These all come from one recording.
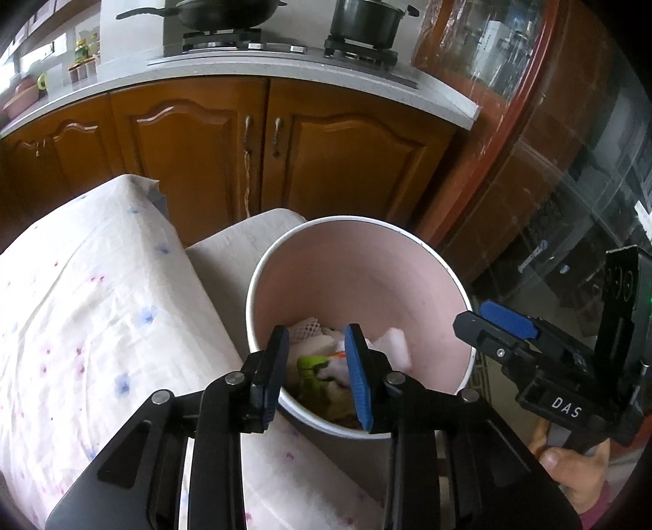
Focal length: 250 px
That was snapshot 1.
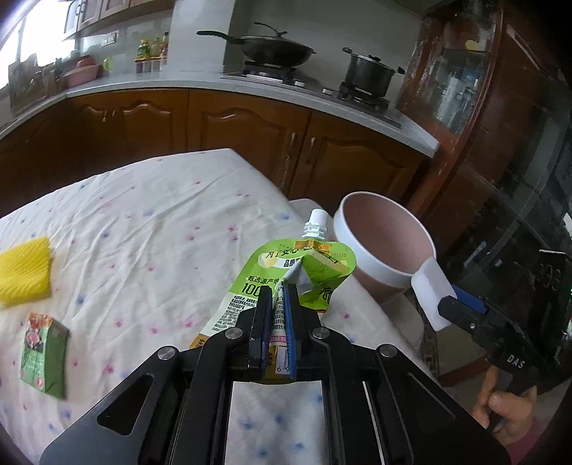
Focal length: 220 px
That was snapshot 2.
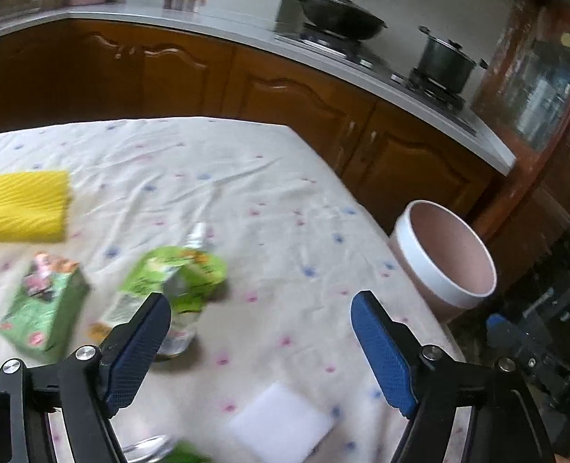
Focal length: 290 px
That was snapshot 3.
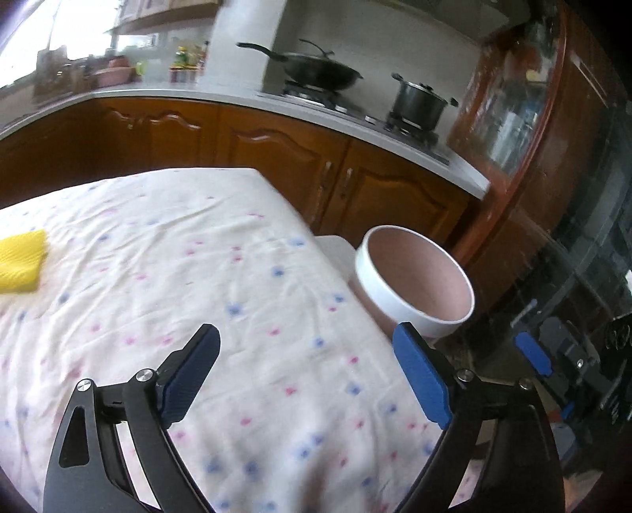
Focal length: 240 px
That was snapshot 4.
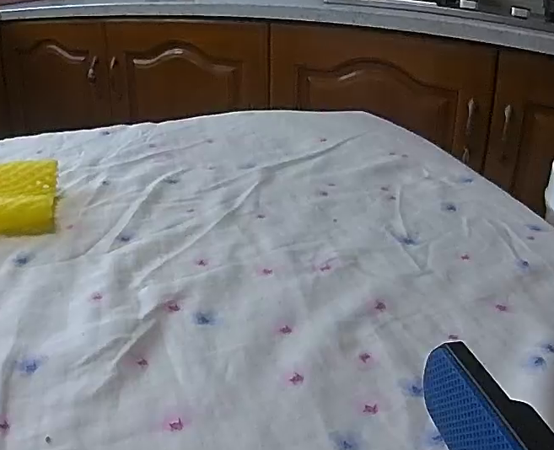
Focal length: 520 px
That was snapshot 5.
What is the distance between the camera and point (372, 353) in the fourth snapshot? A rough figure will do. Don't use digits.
Two hundred twenty-eight millimetres
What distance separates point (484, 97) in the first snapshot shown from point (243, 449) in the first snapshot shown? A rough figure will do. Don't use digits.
Eight hundred two millimetres
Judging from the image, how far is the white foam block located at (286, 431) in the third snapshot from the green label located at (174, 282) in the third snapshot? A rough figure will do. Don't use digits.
One hundred forty-two millimetres
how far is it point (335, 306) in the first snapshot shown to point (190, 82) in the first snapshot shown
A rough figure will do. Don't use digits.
Five hundred sixty-six millimetres
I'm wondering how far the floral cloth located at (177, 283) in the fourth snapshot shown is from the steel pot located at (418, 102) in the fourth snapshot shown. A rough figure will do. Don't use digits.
Nine hundred sixty-one millimetres
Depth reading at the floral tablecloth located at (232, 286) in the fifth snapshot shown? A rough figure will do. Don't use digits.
Three hundred nine millimetres
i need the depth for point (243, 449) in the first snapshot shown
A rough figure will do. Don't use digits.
One hundred thirty-two millimetres
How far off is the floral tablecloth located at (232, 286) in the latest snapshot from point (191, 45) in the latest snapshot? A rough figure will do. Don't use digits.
Nine hundred six millimetres
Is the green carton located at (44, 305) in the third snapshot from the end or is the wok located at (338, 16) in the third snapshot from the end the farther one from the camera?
The wok
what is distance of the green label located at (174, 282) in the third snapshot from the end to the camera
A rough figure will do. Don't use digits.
Two hundred twelve millimetres
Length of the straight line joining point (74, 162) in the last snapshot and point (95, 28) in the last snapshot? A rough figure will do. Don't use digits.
Eight hundred sixty-four millimetres
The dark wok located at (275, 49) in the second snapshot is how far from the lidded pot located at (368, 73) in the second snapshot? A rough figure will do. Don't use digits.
Three hundred ninety-one millimetres
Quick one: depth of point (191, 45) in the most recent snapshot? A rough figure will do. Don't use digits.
One thousand ninety-one millimetres
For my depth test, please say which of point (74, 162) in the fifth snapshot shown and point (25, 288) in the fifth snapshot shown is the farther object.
Point (74, 162) in the fifth snapshot shown
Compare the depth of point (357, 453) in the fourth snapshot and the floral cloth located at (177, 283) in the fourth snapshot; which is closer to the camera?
Point (357, 453) in the fourth snapshot
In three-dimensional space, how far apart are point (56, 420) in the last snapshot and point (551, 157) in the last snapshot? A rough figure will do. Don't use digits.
Nine hundred twenty-one millimetres
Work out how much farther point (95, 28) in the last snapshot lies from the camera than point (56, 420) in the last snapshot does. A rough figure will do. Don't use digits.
Nine hundred seventy-eight millimetres
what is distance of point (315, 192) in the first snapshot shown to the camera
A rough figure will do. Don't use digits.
Six hundred seventy-one millimetres
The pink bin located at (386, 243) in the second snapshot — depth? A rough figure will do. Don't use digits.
Four hundred fifty-two millimetres
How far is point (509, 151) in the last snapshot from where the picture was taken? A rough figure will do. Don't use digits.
Eight hundred ninety-seven millimetres
